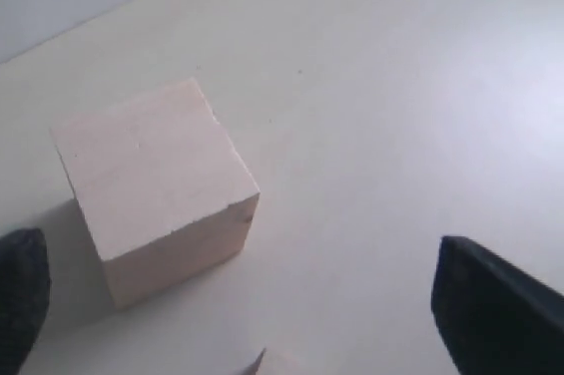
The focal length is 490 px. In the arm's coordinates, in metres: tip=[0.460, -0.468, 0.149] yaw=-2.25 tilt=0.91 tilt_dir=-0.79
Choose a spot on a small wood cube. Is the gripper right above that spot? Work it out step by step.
Small wood cube: at (166, 191)
Going straight down, the gripper lands at: (199, 360)
Offset right in the image ≈ -0.023 m
Offset up in the image ≈ 0.062 m
Image right, in the arm's axes = (cos(yaw), sin(yaw)) = (cos(-2.25), sin(-2.25)) = (-0.628, -0.778)
Image up, in the arm's axes = (-sin(yaw), cos(yaw)) = (0.778, -0.628)
Move = offset right × image right + offset up × image up = -0.023 × (-0.628, -0.778) + 0.062 × (0.778, -0.628) = (0.063, -0.021) m
Goal = tip + move = (0.460, -0.468) + (0.063, -0.021) = (0.523, -0.489) m
Distance to move = √(0.063² + (-0.021)²) = 0.066 m
Lined up (within 0.02 m)? 0.066 ≥ 0.02, so no
